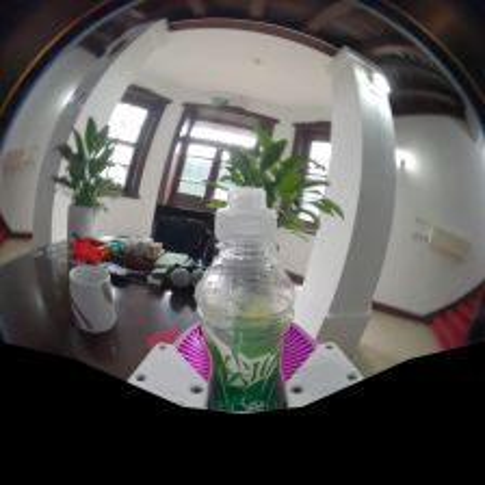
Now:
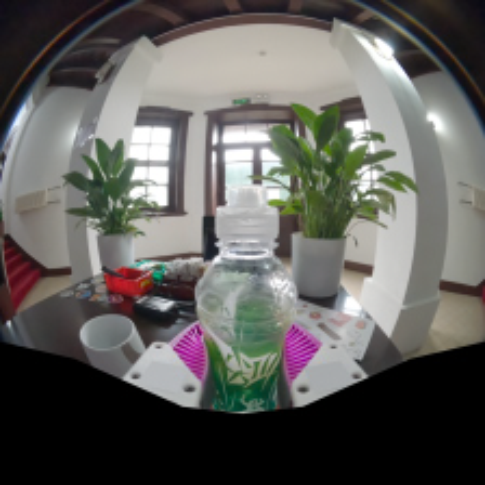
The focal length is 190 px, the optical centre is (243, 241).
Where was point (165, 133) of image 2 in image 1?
[141, 114]
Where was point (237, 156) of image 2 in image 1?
[199, 152]
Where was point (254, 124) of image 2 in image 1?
[224, 125]
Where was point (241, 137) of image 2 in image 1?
[209, 134]
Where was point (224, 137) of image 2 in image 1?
[192, 131]
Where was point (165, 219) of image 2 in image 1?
[119, 200]
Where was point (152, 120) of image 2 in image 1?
[134, 99]
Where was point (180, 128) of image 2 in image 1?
[156, 113]
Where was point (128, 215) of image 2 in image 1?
[99, 191]
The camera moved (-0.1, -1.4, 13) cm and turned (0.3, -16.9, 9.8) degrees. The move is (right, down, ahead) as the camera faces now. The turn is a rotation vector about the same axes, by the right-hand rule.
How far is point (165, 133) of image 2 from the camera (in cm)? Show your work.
Match in image 1: (141, 114)
Lens distortion: too large to triangulate
Depth ≈ 294.5 cm
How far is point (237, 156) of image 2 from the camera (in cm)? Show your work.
Match in image 1: (199, 152)
Lens distortion: too large to triangulate
Depth ≈ 343.4 cm
